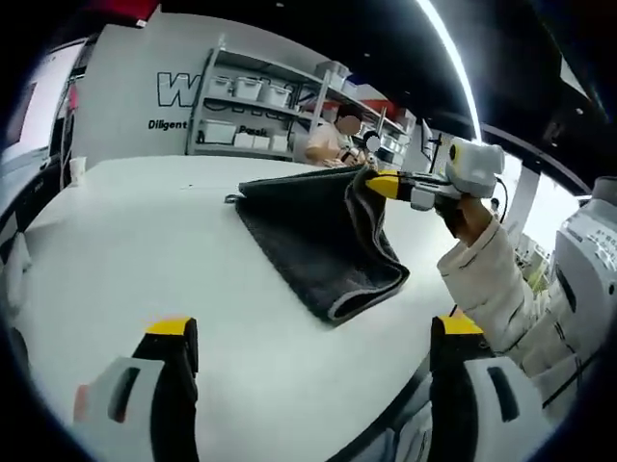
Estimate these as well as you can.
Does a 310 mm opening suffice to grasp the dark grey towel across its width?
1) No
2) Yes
2) Yes
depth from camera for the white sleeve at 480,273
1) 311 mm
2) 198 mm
2) 198 mm
